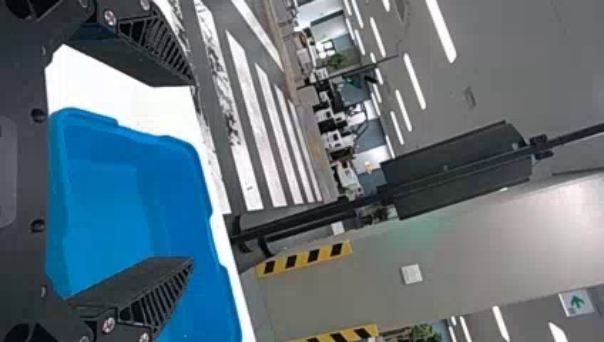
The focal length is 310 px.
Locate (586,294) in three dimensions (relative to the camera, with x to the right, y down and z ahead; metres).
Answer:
(2.521, 1.127, 2.779)

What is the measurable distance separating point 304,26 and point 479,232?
6.466 meters

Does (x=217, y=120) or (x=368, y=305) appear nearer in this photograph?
(x=368, y=305)

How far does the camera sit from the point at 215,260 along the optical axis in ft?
1.569

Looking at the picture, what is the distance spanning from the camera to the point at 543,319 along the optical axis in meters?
3.548

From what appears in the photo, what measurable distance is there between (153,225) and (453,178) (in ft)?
4.845

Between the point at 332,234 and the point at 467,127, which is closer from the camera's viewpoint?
the point at 467,127

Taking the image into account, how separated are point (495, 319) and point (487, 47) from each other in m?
4.028

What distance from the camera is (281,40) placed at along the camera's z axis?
22.717 feet

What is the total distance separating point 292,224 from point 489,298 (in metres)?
1.541

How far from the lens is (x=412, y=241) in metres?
2.261

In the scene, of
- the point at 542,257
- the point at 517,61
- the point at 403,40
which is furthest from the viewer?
the point at 403,40

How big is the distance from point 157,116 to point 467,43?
4158mm

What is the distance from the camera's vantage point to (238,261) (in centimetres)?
229.0

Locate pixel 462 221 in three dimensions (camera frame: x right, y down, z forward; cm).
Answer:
(111.0, 37.2, 220.0)

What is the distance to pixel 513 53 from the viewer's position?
290.6 centimetres

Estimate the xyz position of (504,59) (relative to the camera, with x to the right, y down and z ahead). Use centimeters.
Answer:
(198.7, -110.9, 307.6)

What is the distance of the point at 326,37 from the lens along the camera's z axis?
7450 millimetres

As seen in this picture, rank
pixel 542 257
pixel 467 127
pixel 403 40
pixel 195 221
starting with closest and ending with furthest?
pixel 195 221 < pixel 542 257 < pixel 467 127 < pixel 403 40

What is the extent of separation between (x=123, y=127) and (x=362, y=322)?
234.6 centimetres

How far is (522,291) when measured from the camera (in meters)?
2.091

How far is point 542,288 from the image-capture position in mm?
2067

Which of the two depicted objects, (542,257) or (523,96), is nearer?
(542,257)
